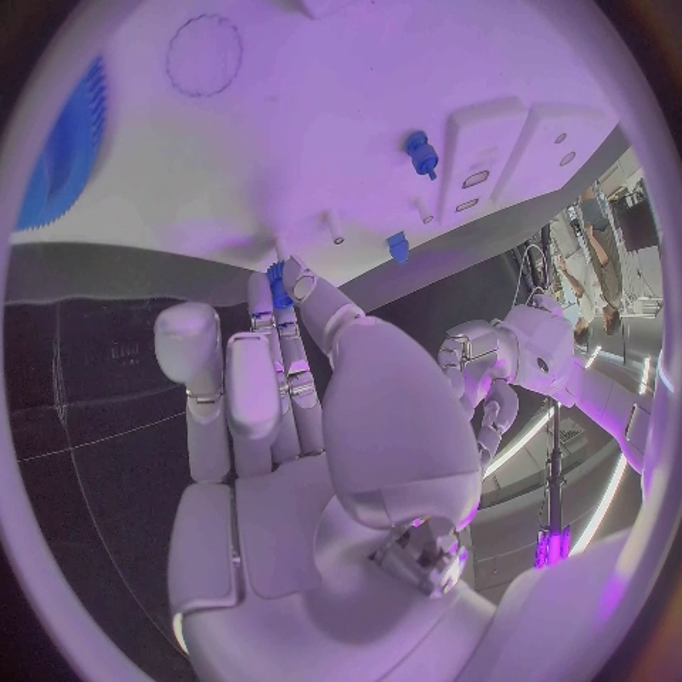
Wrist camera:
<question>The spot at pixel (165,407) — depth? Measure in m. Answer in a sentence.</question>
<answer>Seen from the camera, the spot at pixel (165,407) lies at a depth of 0.437 metres.</answer>
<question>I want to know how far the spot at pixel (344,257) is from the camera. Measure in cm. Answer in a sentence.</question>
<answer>The spot at pixel (344,257) has a depth from the camera of 20.4 centimetres.</answer>
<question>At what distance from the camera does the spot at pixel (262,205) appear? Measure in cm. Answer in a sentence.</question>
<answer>The spot at pixel (262,205) sits 9.5 centimetres from the camera.</answer>
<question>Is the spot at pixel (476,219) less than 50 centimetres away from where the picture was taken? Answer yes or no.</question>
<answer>Yes</answer>
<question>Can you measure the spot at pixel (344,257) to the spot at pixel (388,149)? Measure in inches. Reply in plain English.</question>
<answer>Straight-line distance, the spot at pixel (344,257) to the spot at pixel (388,149): 4.8 inches.</answer>
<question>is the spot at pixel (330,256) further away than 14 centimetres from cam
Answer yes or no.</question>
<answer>Yes</answer>
